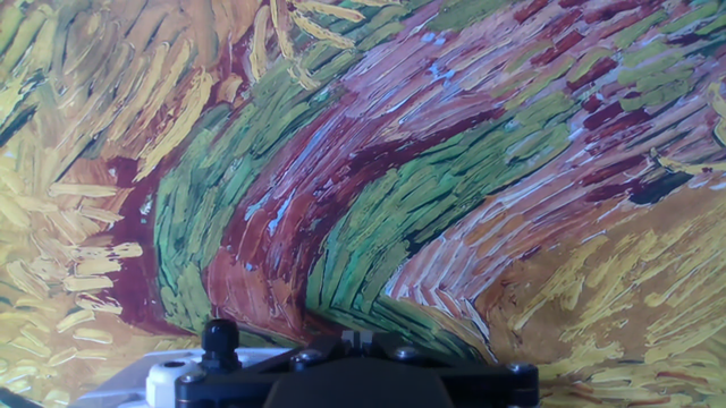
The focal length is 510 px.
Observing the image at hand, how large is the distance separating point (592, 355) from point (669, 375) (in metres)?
0.06

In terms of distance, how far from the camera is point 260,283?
0.43 metres

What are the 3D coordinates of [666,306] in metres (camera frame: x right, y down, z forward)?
(0.243, 0.087, 0.418)

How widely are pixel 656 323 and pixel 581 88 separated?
0.20 m

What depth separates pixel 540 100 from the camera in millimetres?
424

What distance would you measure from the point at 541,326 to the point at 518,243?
70mm

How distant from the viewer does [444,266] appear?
16.62 inches

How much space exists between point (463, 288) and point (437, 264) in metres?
0.03

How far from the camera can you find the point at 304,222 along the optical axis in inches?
16.80

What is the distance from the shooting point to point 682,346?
1.366ft

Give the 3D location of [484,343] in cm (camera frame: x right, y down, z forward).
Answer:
(9.6, 11.8, 41.9)

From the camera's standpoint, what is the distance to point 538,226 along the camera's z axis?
1.385ft

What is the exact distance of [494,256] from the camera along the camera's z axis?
1.383 ft

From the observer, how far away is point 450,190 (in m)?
0.42

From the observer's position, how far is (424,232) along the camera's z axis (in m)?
0.42

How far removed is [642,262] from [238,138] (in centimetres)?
34.7

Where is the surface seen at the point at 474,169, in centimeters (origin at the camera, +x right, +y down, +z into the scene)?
(8.9, -2.5, 42.3)

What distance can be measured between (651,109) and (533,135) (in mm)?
98
